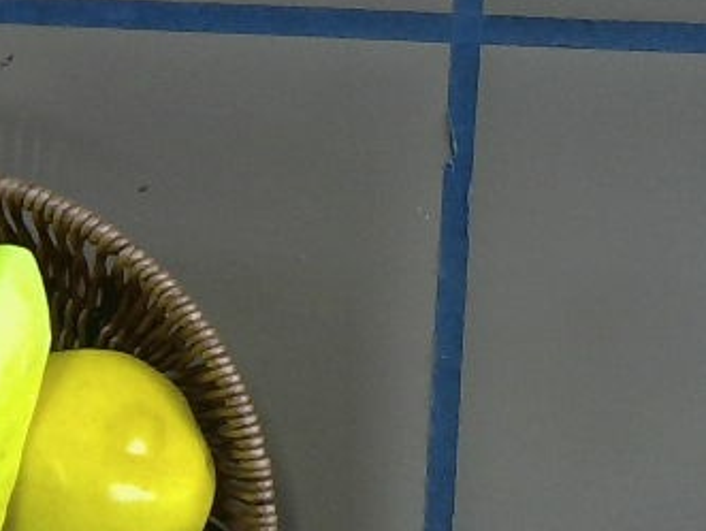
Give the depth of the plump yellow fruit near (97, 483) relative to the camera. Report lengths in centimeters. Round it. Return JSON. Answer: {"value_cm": 28}
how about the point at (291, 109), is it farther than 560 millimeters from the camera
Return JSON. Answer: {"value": false}
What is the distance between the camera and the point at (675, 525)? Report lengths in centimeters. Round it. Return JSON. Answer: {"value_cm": 33}
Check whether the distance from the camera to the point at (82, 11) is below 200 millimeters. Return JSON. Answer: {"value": false}
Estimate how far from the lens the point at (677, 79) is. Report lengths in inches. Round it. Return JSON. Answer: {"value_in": 13}
